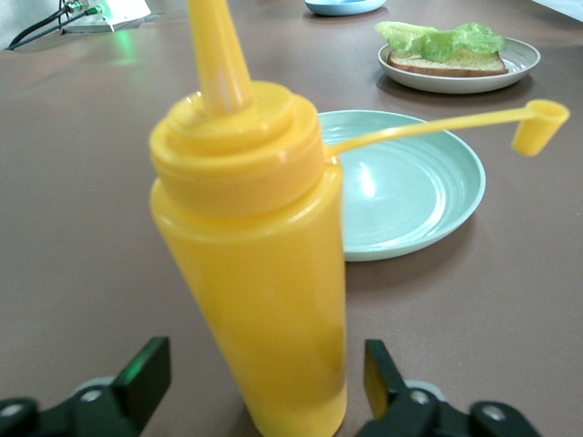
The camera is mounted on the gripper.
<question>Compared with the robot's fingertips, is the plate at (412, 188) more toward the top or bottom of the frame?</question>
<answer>The plate at (412, 188) is closer to the top edge than the robot's fingertips.</answer>
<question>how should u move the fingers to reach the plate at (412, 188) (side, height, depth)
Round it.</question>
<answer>To touch the plate at (412, 188), the robot must shift its gripper 11 cm to the right, 7 cm up and 13 cm forward.</answer>
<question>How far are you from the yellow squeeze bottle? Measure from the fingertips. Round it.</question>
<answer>The distance separating the yellow squeeze bottle from the fingertips is 11 cm.</answer>
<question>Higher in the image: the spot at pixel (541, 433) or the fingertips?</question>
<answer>In the image, the fingertips appear higher than the spot at pixel (541, 433).</answer>
